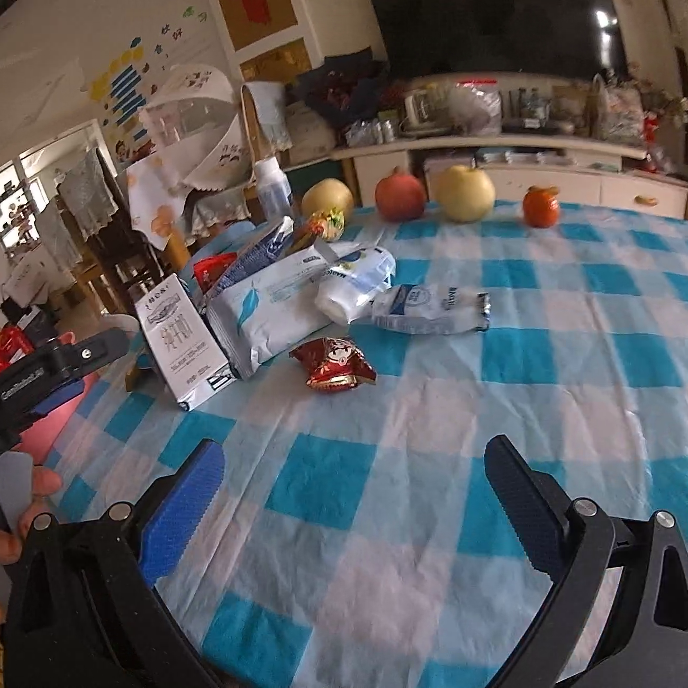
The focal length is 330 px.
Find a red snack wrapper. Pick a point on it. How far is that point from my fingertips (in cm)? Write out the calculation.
Where the fingertips would meet: pixel (359, 440), depth: about 12.9 cm
Red snack wrapper: pixel (335, 364), depth: about 21.2 cm
Forward = object depth - fingertip depth = 21.2 - 12.9 = 8.3 cm
Right of the fingertips: about -1.5 cm
Down from the fingertips: about -2.8 cm
Straight-line distance = sqrt(forward^2 + right^2 + down^2) = sqrt(8.3^2 + (-1.5)^2 + (-2.8)^2) = 8.9 cm
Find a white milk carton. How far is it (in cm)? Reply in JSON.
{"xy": [194, 366], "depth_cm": 23.6}
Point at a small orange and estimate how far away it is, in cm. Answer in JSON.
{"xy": [541, 208], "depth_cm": 33.3}
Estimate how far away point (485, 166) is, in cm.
112.4
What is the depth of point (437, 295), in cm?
25.2
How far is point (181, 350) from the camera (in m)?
0.243
